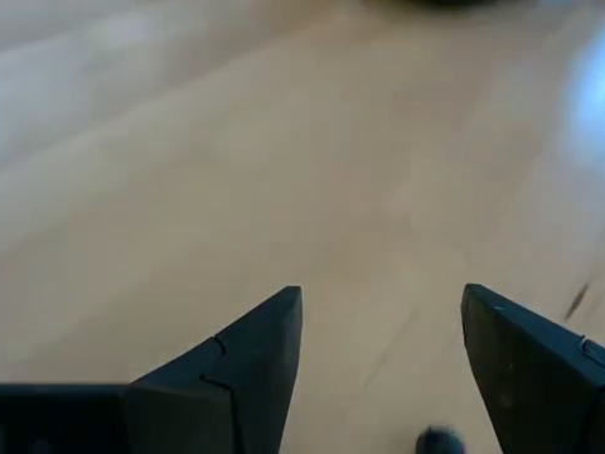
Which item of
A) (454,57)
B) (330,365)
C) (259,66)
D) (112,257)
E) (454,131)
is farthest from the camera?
(454,57)

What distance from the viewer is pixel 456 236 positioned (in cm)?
18.8

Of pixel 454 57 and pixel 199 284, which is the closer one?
pixel 199 284

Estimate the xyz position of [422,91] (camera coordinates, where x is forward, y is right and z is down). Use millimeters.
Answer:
(261, 79, -88)

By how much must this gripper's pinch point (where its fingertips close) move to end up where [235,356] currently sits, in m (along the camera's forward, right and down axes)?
(-0.039, -0.030, 0.002)

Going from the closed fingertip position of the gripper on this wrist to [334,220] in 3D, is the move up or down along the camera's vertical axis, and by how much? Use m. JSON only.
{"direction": "up", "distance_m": 0.023}

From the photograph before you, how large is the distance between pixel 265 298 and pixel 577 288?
0.513 ft

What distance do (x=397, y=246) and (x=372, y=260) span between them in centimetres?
1.5

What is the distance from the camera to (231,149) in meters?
0.21

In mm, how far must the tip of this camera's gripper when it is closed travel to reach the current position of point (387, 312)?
57

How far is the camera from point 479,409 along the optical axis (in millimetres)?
139

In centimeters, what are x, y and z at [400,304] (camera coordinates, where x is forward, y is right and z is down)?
(16.3, 4.0, 3.2)

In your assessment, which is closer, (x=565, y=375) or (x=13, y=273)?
(x=565, y=375)

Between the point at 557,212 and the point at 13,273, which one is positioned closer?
the point at 13,273

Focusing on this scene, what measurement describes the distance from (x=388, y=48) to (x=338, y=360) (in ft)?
0.77

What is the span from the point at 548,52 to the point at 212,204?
0.30 metres

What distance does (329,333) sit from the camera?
0.506 feet

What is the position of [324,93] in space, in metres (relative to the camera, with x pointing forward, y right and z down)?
(0.250, 0.014, -0.081)

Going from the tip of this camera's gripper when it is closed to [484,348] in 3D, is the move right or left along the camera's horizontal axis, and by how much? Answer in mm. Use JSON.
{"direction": "right", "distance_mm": 21}

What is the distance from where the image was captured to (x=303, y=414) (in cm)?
13.6

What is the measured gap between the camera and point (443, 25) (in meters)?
0.32

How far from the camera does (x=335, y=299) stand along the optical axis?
6.43 inches

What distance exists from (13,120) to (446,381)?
0.24 metres

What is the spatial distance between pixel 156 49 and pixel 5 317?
18.3cm

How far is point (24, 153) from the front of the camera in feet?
0.66

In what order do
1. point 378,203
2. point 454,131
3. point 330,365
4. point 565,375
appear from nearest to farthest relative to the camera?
point 565,375 < point 330,365 < point 378,203 < point 454,131

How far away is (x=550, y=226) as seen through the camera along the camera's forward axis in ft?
0.64
